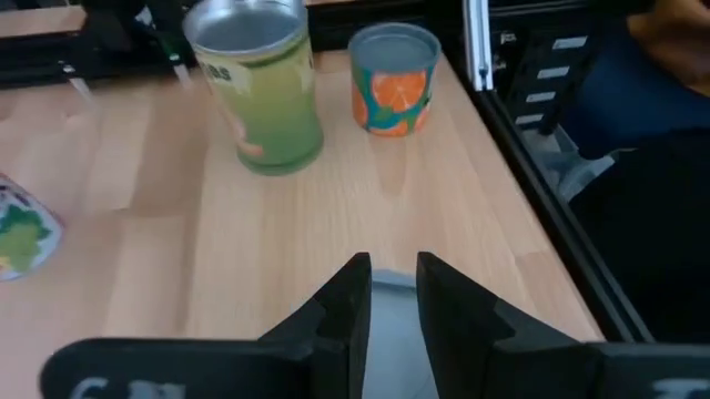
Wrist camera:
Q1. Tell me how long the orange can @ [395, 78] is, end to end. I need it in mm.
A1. around 81 mm

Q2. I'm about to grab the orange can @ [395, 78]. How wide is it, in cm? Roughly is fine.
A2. around 6 cm

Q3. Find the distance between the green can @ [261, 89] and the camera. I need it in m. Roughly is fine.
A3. around 0.20 m

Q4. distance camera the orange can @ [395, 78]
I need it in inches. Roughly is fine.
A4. around 9 in

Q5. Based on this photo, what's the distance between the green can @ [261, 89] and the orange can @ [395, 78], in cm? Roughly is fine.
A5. around 9 cm

